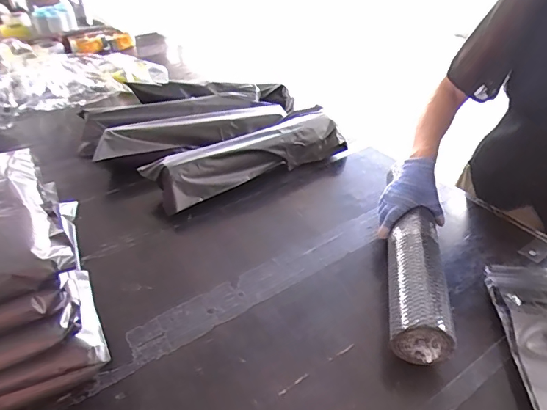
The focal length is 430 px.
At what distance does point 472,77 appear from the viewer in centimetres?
95.4

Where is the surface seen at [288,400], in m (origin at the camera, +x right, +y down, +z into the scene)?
(0.022, 0.298, 0.649)

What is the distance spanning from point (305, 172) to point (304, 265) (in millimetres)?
367

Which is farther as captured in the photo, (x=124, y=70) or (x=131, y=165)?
(x=124, y=70)

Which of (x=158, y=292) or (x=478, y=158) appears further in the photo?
(x=478, y=158)

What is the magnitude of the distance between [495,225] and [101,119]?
1.119 m

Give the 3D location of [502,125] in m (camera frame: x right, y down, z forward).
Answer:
(0.555, -0.192, 1.034)

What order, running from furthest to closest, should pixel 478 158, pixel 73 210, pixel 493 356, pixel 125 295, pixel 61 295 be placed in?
1. pixel 478 158
2. pixel 73 210
3. pixel 125 295
4. pixel 493 356
5. pixel 61 295

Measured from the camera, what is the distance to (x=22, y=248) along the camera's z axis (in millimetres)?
612

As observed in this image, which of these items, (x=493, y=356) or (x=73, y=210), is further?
(x=73, y=210)

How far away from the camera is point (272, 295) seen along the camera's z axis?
2.677 ft

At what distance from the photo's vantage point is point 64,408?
2.109 feet

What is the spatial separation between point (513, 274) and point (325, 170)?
1.820ft

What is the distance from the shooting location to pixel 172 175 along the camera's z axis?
3.254ft

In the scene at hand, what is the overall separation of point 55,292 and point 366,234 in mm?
629

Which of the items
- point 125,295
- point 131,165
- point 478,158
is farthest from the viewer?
point 131,165

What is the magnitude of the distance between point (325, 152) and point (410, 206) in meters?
0.390

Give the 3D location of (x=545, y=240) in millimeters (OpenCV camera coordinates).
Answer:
(597, 77, 935)

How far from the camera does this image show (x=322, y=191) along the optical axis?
1.124 m

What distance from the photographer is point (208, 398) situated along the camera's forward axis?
647 mm

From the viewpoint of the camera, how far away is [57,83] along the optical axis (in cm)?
161.9

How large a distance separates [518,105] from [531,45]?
129mm

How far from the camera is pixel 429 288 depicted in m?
0.711
